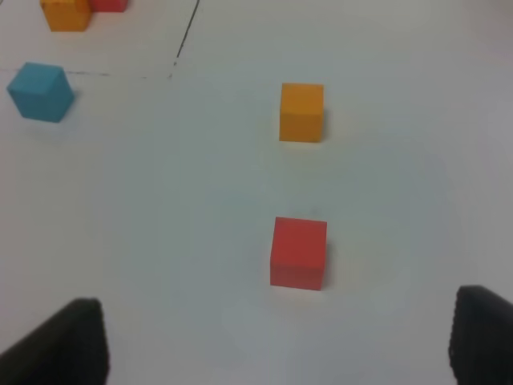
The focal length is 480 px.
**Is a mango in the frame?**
No.

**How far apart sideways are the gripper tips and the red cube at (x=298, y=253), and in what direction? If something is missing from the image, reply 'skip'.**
26 mm to the right.

